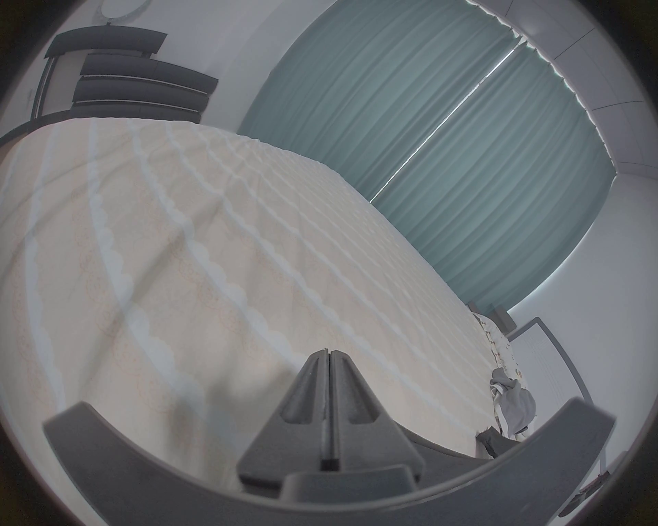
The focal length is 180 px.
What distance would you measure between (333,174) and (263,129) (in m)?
1.239

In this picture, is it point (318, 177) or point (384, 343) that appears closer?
point (384, 343)

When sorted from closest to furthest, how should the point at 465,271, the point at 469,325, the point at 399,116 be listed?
the point at 469,325, the point at 399,116, the point at 465,271

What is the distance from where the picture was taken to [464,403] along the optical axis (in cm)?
25.5

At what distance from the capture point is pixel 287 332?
15.6cm

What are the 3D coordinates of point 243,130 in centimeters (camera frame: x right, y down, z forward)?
(-94.2, -147.3, 158.8)

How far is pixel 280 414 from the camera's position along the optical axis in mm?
48

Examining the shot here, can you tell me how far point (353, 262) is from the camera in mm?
339

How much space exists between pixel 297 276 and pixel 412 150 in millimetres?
1457

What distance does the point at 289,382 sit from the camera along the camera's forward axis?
0.124 metres

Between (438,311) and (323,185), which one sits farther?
(323,185)

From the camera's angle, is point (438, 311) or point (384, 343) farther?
point (438, 311)

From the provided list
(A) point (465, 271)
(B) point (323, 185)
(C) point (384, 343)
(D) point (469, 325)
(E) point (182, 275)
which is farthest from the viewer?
(A) point (465, 271)

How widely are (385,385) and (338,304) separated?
0.116 metres

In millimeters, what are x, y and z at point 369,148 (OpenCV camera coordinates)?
(336, -925, 1260)

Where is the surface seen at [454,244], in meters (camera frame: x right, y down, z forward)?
(1.049, -0.153, 1.285)

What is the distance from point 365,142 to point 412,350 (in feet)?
4.928

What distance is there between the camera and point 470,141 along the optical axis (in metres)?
0.948

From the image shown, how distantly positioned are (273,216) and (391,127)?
143.1 cm

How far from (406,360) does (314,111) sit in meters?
1.847

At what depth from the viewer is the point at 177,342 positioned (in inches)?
3.61

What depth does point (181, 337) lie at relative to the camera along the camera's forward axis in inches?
3.76

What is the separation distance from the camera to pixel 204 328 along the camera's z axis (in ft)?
0.363
